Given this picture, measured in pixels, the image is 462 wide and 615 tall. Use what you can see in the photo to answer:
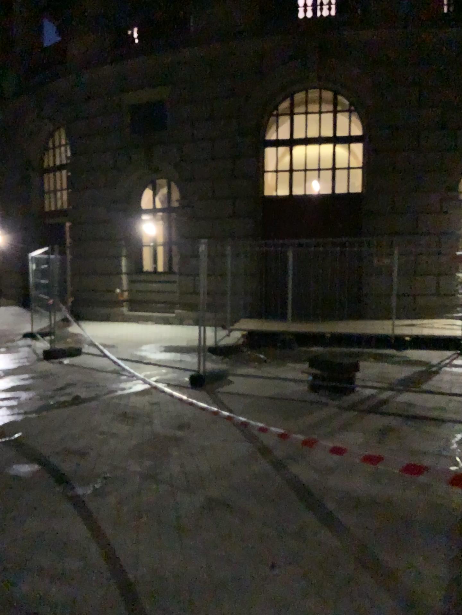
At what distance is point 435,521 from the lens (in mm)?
3133

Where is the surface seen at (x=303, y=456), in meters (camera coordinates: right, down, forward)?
(0.60, 1.28, 4.23)

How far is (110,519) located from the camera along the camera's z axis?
3.04m

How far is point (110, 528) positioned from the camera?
2922mm

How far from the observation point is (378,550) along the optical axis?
2.76m

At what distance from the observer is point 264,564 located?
8.56 feet

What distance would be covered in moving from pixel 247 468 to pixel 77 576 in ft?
5.56

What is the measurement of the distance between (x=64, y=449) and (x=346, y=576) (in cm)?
258

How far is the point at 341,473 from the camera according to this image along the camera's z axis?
3916 mm

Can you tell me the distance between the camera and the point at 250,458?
13.6ft

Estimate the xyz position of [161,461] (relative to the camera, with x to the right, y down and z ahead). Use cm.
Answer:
(-53, 125, 401)

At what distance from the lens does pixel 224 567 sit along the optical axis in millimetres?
2576

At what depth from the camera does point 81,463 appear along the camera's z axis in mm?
3918

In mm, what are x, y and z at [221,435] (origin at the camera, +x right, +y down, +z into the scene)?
(-81, 1252, 4809)
